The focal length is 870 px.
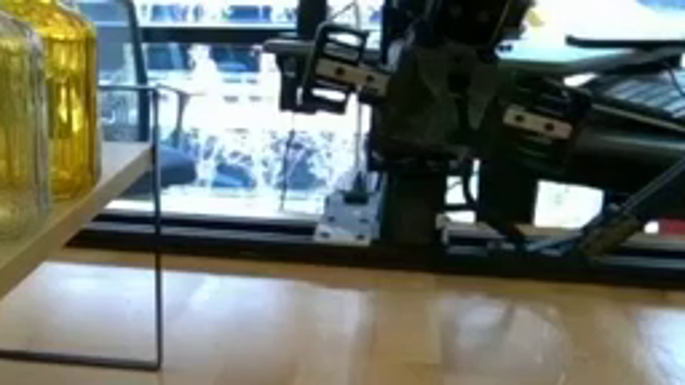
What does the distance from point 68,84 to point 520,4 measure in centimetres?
30.5

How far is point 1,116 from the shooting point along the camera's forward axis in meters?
0.327

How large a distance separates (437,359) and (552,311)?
0.471ft

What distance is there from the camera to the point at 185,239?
0.775m

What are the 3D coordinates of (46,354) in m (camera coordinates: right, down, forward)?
(-0.198, 0.108, 0.553)

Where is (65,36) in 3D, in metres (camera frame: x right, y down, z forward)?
(-0.137, -0.077, 0.421)

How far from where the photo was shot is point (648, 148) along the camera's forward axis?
0.773 meters

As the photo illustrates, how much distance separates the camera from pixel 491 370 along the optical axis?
1.896ft

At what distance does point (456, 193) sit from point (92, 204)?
44.0 cm

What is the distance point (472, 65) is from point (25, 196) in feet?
1.105

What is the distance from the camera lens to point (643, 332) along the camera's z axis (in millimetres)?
659

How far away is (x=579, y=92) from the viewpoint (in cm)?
60.6

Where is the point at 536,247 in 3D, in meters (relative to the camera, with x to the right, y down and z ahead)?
(0.161, 0.048, 0.768)

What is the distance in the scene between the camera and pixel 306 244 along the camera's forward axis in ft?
2.512

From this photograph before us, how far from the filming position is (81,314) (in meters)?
0.625

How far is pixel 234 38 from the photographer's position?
2.041m
